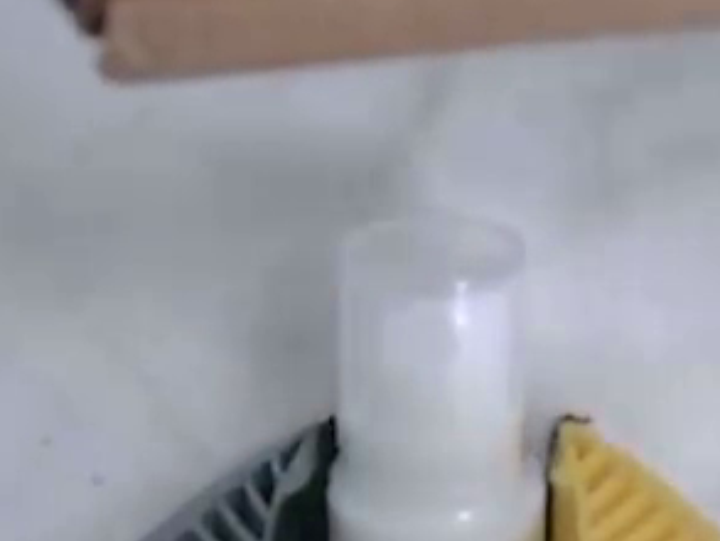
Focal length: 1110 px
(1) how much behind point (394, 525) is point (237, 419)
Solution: 22 mm.
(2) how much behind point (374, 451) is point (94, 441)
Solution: 21 mm.
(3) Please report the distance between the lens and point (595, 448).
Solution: 120 mm.
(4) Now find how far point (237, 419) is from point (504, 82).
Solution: 51 mm.
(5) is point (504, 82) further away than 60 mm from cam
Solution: Yes.
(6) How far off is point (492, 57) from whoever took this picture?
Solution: 125 mm.
